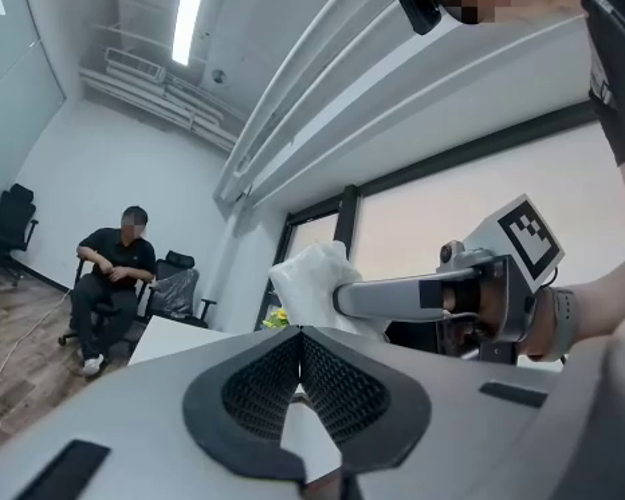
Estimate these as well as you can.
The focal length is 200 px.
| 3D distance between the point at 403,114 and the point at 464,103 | 0.28 m |
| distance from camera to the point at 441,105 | 0.64 m |
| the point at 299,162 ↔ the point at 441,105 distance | 1.20 m |
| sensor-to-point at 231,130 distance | 2.56 m |
